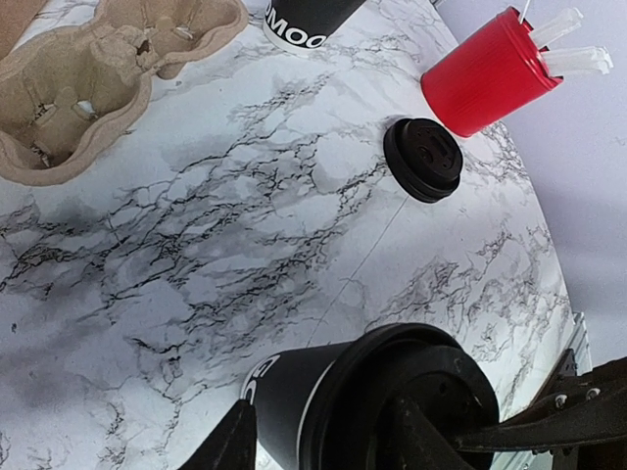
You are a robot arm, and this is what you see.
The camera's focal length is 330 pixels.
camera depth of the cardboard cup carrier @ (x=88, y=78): 0.159m.
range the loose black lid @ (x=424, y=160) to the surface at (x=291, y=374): 0.234m.
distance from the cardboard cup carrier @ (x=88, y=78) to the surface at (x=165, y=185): 0.092m.
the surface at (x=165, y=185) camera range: 0.193m.
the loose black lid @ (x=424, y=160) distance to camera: 0.286m.
